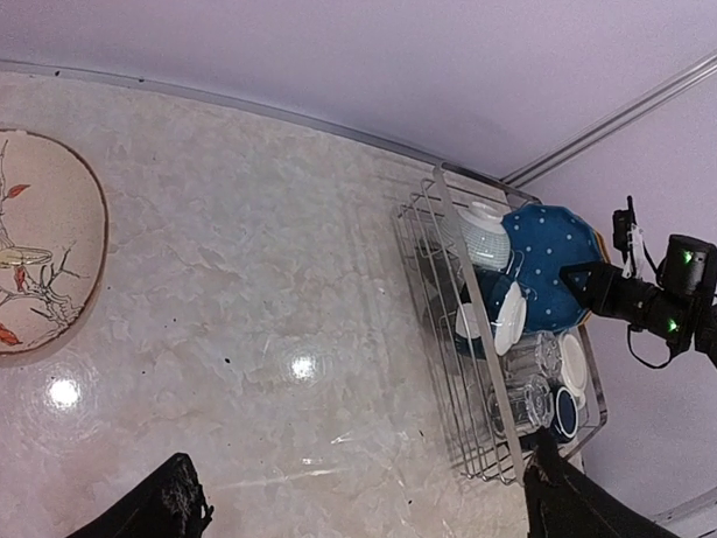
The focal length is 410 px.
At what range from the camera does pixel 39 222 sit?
268 millimetres

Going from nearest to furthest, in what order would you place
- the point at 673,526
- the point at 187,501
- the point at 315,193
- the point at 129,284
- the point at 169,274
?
the point at 187,501
the point at 129,284
the point at 169,274
the point at 315,193
the point at 673,526

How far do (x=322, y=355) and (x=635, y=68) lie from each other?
2.356ft

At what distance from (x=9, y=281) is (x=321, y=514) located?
33.6 cm

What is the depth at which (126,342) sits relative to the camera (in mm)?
294

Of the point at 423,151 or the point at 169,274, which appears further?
the point at 423,151

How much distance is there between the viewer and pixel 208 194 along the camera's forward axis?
39.6cm

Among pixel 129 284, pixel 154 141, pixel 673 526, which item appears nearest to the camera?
pixel 129 284

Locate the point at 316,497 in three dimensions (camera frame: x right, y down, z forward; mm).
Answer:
(-39, 213, 342)

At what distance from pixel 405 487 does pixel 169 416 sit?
0.865 feet

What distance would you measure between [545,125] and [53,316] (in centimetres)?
82.1

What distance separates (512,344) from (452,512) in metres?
0.221

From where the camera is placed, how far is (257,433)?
1.099 ft

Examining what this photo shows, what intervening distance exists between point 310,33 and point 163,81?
0.599 feet

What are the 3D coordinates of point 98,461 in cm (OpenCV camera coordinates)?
(-19.5, 14.4, 24.3)

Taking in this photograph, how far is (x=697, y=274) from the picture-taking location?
0.358m

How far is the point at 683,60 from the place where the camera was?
54.0 cm

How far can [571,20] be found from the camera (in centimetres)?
44.9

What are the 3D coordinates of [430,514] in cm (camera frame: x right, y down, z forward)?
(8.4, 28.2, 41.3)

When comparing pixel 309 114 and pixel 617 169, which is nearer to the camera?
pixel 309 114

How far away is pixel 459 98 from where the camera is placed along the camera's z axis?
0.593 m

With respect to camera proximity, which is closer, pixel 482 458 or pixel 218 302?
pixel 218 302

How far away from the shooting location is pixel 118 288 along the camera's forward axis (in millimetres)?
305
